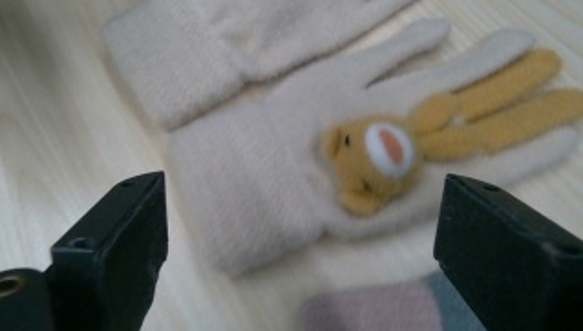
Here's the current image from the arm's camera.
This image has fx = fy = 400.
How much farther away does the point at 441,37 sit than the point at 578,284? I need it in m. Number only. 0.158
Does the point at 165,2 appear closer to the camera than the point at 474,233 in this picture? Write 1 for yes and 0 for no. 0
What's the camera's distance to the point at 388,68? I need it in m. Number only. 0.217
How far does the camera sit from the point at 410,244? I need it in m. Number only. 0.182
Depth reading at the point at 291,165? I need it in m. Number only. 0.191
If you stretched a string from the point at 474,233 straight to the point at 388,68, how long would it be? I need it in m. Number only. 0.147
